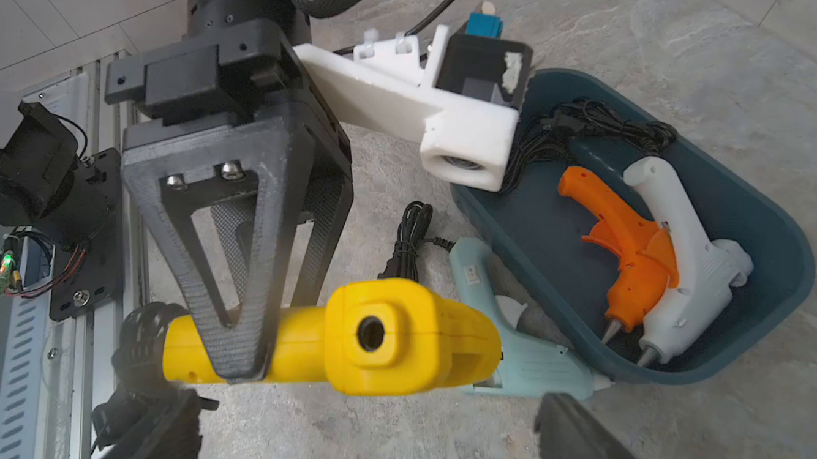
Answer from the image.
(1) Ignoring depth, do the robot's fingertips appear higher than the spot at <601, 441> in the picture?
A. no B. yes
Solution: B
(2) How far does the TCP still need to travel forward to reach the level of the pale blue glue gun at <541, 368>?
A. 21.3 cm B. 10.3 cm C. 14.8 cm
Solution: C
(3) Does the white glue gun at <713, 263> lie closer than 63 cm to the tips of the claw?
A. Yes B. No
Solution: A
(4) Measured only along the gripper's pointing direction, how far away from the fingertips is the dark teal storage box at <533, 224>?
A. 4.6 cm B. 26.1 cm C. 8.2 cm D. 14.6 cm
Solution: B
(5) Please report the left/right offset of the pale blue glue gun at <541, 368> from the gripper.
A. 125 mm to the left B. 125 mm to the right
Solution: B
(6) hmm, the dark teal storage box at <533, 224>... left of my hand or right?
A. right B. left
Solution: A
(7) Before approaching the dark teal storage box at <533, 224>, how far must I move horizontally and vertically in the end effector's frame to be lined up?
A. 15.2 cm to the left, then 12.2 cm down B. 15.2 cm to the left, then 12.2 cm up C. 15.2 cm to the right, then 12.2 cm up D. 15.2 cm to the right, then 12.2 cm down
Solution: D
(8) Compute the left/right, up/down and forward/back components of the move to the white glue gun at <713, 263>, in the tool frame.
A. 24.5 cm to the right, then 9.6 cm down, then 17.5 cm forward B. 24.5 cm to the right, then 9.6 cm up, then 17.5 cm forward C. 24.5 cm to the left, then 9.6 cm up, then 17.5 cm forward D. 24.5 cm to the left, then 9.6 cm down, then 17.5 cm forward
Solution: A
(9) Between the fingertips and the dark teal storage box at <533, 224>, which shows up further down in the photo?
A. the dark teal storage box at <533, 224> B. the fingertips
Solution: B
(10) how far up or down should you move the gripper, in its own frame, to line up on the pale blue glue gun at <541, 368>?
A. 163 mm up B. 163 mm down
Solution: B
